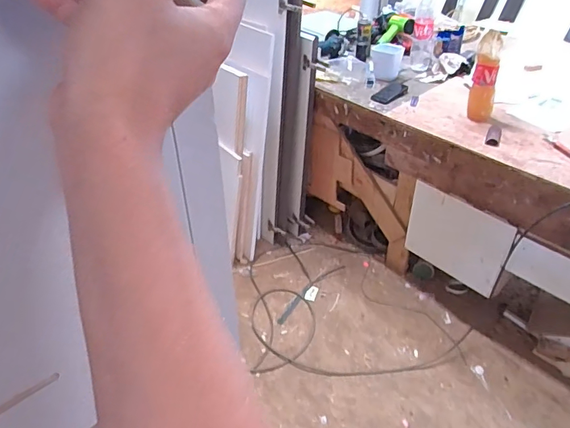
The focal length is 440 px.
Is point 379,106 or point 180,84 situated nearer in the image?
point 180,84

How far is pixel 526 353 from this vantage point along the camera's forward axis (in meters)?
1.821

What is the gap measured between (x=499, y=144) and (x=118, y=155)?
1552 millimetres

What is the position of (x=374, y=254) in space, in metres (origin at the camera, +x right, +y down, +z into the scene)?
(0.481, 0.218, 2.335)

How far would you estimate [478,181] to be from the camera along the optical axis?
1.540m

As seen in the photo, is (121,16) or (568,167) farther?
(568,167)

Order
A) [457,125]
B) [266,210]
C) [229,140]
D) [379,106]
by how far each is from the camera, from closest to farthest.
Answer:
[457,125] → [379,106] → [229,140] → [266,210]

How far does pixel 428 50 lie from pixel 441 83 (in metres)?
0.270

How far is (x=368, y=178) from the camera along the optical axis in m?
2.021

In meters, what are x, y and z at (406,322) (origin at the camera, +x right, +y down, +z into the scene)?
(0.550, 0.490, 1.961)

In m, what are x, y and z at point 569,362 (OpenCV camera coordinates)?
(1.159, 0.608, 1.719)

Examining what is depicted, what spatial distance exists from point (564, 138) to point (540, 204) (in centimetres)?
36.4

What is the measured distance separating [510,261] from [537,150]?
41.0cm

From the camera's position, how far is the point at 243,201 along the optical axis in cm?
214.7

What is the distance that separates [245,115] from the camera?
194.8cm

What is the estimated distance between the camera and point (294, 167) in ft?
7.281

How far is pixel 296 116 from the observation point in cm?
204.1

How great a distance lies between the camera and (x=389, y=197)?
1.960 meters

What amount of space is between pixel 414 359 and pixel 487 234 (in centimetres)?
63.6

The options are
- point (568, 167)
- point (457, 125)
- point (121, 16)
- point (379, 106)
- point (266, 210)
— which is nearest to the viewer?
point (121, 16)

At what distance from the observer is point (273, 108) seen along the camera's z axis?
6.397 ft

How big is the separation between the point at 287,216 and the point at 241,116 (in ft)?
2.130
